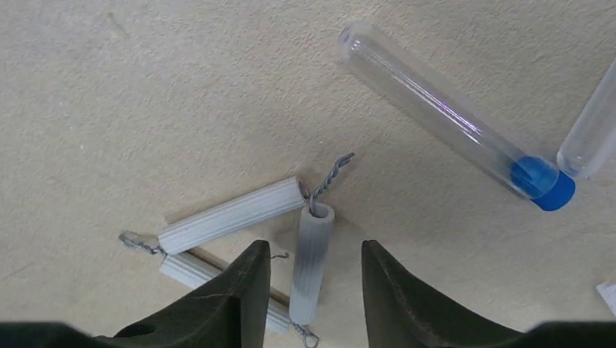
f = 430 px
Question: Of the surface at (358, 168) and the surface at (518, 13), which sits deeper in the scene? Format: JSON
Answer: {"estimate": "surface at (358, 168)"}

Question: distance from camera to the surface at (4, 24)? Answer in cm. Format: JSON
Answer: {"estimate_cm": 12.9}

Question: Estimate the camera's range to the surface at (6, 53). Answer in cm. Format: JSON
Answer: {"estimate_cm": 13.3}

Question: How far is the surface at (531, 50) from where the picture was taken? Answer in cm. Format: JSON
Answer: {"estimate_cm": 12.0}

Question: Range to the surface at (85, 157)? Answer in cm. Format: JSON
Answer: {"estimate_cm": 14.7}

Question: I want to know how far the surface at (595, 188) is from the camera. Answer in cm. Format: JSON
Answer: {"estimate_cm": 13.8}

